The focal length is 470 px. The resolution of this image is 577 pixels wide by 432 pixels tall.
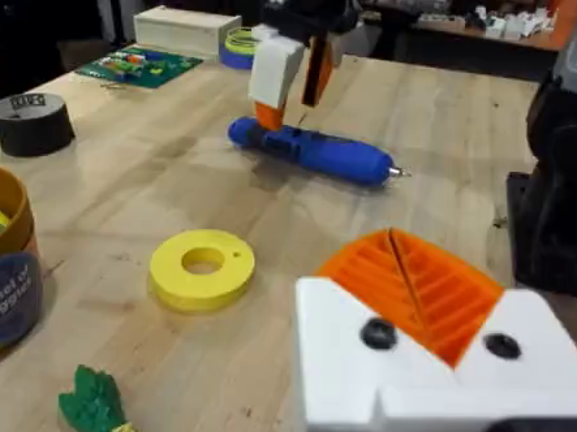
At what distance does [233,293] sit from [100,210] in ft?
0.63

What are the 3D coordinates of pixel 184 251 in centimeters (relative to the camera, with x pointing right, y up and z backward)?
(-9.1, -3.1, -41.1)

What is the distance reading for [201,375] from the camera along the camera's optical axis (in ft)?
1.08

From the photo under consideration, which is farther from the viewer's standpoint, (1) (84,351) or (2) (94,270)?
(2) (94,270)

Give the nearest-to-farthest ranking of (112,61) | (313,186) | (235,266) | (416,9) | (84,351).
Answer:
1. (84,351)
2. (235,266)
3. (313,186)
4. (112,61)
5. (416,9)

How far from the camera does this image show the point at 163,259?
1.316 ft

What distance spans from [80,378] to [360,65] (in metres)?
0.77

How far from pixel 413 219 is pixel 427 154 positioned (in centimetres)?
15.6

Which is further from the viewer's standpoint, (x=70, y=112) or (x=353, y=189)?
(x=70, y=112)

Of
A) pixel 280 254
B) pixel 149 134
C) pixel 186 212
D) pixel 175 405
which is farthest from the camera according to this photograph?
pixel 149 134

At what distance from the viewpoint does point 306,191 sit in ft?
1.74

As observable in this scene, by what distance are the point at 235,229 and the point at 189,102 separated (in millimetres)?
334

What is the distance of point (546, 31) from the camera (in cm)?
170.4

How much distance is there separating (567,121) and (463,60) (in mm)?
1642

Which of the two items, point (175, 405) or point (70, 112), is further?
point (70, 112)

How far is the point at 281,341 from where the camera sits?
1.169 feet

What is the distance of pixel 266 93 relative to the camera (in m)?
0.47

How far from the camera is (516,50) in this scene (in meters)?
1.79

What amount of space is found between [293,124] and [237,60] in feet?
0.85

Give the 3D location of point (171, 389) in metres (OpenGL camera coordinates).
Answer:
(-0.079, -0.117, -0.317)

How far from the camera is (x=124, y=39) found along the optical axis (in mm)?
2497

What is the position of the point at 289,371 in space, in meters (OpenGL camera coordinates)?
(0.001, -0.110, -0.335)

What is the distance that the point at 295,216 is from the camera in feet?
1.61
